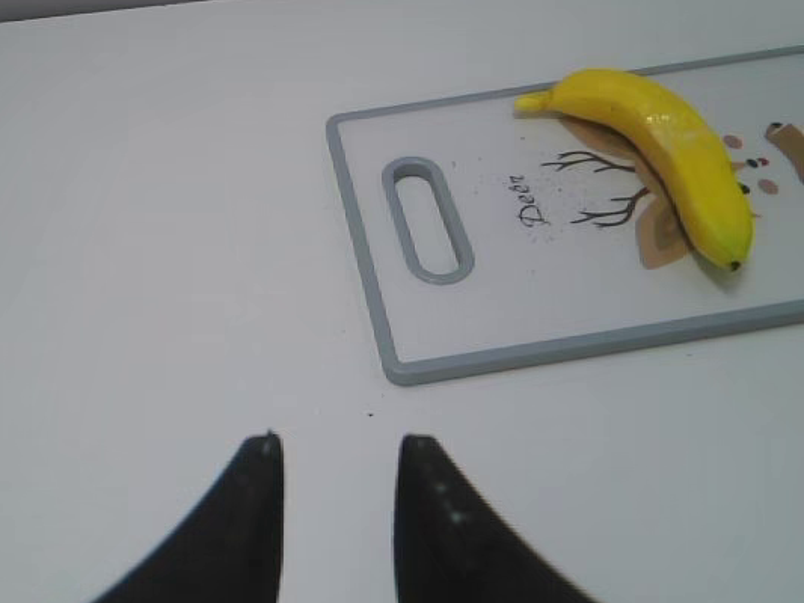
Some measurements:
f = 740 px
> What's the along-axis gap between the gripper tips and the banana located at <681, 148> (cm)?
Close to 34.6 centimeters.
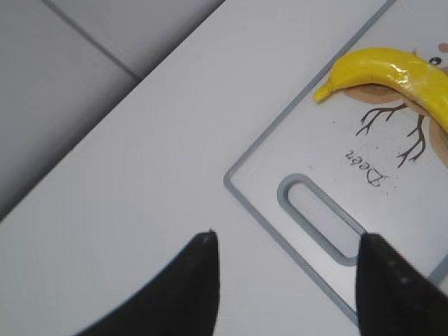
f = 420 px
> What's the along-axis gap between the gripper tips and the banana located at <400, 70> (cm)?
Close to 31.2 centimeters.
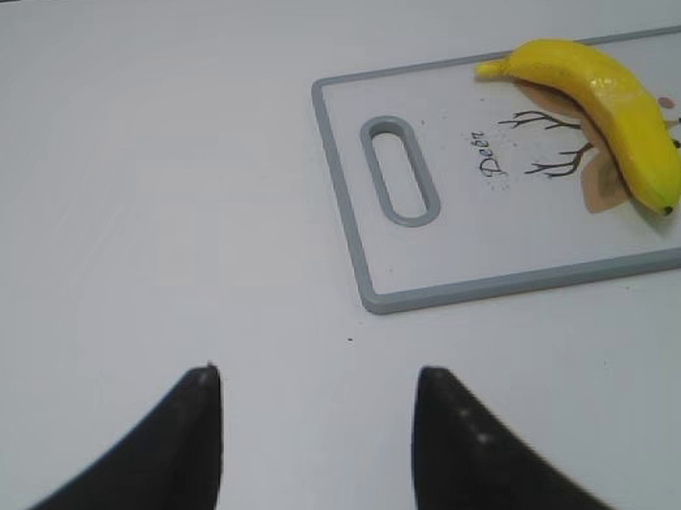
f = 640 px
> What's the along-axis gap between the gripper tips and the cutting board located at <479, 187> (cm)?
Close to 32.9 centimeters.
